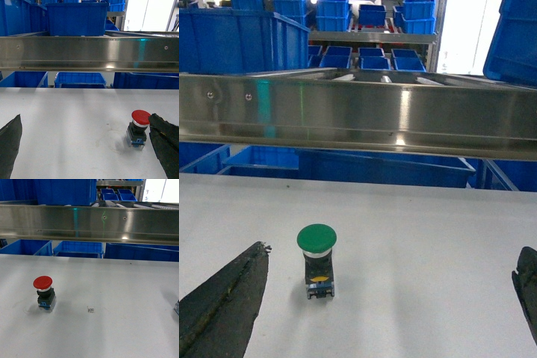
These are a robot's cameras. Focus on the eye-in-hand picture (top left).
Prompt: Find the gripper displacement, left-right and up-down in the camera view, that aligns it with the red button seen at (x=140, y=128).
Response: Right by 0.121 m / down by 0.142 m

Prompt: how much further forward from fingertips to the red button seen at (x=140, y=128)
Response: 0.141 m

